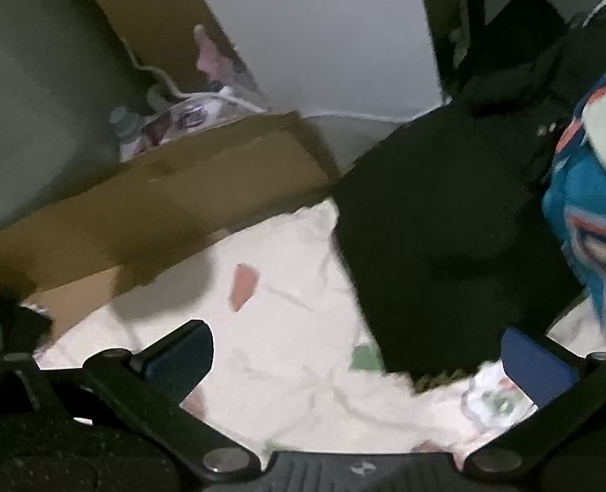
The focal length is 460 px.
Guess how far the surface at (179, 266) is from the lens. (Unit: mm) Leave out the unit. 835
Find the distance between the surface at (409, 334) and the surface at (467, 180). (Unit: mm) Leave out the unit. 223
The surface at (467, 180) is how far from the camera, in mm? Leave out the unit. 597
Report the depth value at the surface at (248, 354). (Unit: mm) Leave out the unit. 702
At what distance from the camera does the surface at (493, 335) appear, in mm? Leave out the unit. 537
